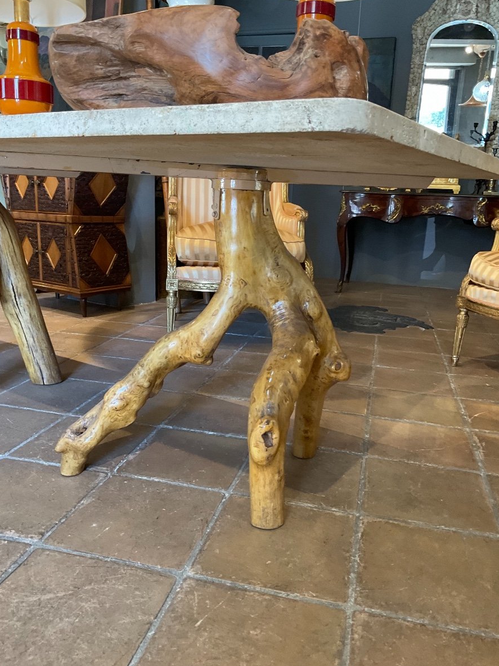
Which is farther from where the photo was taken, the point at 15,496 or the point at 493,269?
the point at 493,269

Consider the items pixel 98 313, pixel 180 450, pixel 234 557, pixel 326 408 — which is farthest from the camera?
pixel 98 313

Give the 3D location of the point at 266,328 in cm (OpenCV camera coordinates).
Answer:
(10, -3, 291)

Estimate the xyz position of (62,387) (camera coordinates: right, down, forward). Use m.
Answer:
(-0.69, 0.20, 1.89)

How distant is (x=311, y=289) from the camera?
1.26 meters

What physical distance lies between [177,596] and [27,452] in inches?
27.2

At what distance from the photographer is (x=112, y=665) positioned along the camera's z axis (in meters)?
0.75

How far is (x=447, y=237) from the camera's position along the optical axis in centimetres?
451

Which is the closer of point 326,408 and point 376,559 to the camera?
point 376,559

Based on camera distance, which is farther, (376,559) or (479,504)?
(479,504)

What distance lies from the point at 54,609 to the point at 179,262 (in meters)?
1.91

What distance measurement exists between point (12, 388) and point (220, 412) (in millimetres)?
779

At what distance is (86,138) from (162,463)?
33.5 inches

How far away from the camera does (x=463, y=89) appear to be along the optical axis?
4303 mm

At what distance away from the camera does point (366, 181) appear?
1.55 m

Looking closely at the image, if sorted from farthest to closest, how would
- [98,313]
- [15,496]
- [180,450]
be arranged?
1. [98,313]
2. [180,450]
3. [15,496]

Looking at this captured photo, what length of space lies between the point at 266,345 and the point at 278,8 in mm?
3546

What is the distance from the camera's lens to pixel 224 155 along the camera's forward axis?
949 mm

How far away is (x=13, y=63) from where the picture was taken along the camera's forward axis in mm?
1270

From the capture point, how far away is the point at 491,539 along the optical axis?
3.54 feet

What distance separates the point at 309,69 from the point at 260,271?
0.47m

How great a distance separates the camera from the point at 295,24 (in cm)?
446

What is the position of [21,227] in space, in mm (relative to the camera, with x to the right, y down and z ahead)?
(-1403, -647, 3146)
